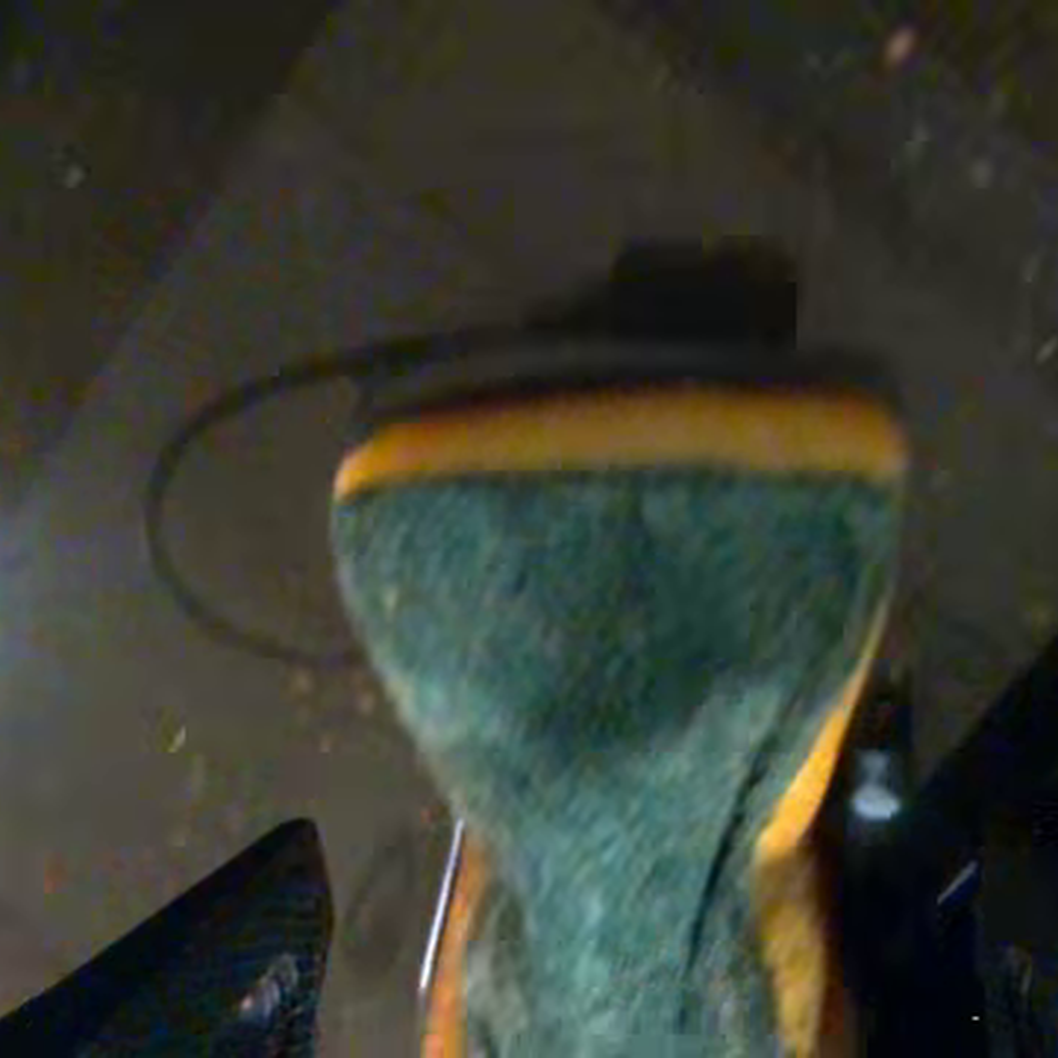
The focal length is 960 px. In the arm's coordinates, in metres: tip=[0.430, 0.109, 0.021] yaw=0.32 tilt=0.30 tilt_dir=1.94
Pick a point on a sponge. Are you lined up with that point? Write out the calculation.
Sponge: at (609, 706)
Where the gripper would land: (649, 868)
Gap right in the image ≈ -0.003 m
Gap up in the image ≈ 0.019 m
Image right, in the arm's axes = (cos(yaw), sin(yaw)) = (cos(0.32), sin(0.32)) = (0.949, 0.315)
Image up, in the arm's axes = (-sin(yaw), cos(yaw)) = (-0.315, 0.949)
Move = gap right * image right + gap up * image up = -0.003 * (0.949, 0.315) + 0.019 * (-0.315, 0.949) = (-0.009, 0.017) m
Target = tip + move = (0.430, 0.109) + (-0.009, 0.017) = (0.421, 0.126) m
Distance to move = sqrt((-0.009)^2 + 0.017^2) = 0.019 m
Lined up (within 0.02 m)? 0.019 < 0.02, so yes
